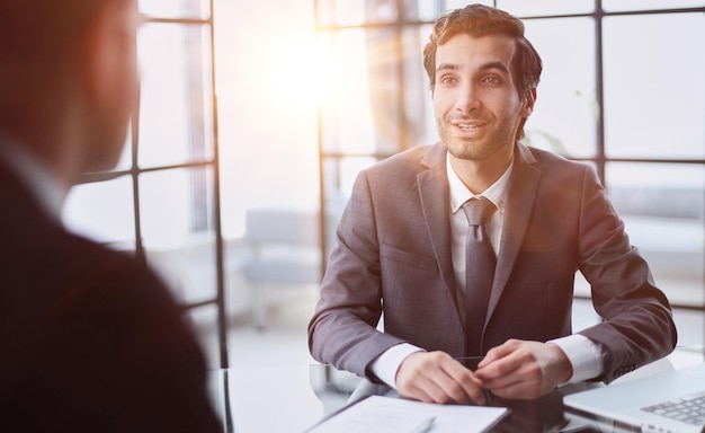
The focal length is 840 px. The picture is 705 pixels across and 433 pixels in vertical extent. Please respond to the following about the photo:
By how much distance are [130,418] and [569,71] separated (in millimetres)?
3065

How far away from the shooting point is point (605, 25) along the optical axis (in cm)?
304

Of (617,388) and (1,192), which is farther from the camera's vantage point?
(617,388)

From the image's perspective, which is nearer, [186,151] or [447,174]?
[447,174]

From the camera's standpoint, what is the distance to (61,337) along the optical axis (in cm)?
67

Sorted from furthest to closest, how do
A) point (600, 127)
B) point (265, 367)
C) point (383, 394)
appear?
point (600, 127) → point (265, 367) → point (383, 394)

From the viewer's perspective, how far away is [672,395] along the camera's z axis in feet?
4.63

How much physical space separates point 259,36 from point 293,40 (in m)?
0.28

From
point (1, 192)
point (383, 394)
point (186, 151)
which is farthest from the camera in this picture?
point (186, 151)

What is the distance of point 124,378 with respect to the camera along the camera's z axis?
667 millimetres

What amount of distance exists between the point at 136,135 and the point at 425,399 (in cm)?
192

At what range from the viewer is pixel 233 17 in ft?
19.5

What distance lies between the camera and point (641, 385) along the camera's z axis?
1.48 meters

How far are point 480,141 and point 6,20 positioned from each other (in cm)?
126

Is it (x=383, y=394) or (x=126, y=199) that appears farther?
(x=126, y=199)

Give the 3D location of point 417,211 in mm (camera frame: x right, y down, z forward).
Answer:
(143, -11, 1857)

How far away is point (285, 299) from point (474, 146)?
4.22 m

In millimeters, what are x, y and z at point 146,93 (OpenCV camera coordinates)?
(-1126, -676, 4613)

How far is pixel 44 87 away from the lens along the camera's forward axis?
72 cm

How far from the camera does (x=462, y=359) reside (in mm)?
1667

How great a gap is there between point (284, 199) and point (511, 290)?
14.6 ft

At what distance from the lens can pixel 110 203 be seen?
3.32 m

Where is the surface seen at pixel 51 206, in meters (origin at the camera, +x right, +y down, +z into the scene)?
(-0.24, -0.01, 0.68)
